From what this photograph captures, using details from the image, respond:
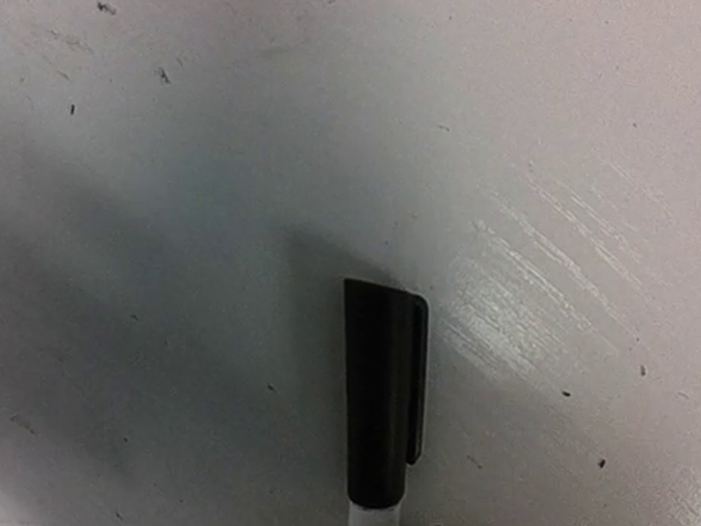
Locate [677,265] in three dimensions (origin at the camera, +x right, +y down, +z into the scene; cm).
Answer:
(6.7, -0.1, 9.4)

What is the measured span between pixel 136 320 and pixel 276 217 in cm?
3.6

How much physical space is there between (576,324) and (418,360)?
32 millimetres

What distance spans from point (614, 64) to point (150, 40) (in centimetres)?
9.4

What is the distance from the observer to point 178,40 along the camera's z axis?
0.321ft

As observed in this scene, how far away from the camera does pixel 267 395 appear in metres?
0.102

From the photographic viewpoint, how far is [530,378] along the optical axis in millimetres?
98

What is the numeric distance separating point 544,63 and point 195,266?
7.9 centimetres

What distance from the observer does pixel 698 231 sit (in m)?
0.094

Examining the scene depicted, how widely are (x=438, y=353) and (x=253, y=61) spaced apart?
0.067 m

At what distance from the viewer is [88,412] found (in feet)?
0.343

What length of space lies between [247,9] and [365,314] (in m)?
0.064

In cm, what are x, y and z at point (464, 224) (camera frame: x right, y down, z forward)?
(2.1, -0.7, 9.7)

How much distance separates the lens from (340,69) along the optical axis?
0.316 feet

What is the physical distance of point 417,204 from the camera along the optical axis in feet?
0.319

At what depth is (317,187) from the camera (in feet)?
0.322

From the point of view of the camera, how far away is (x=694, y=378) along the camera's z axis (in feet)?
0.313

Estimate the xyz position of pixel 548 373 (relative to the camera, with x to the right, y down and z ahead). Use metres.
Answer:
(0.039, 0.021, 0.098)
